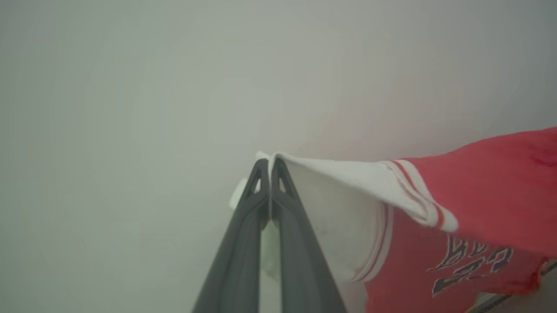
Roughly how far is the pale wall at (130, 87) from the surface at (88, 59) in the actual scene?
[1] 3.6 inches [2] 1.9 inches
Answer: [2] 1.9 inches
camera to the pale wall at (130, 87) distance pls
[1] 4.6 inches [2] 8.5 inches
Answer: [2] 8.5 inches
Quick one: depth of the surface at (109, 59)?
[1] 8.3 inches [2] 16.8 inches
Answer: [1] 8.3 inches
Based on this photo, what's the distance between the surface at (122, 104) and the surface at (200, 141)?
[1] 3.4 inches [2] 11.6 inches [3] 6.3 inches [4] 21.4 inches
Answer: [1] 3.4 inches
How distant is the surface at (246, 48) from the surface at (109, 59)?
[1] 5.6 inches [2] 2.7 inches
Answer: [1] 5.6 inches
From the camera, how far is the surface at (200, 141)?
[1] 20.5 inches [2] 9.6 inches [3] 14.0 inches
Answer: [2] 9.6 inches
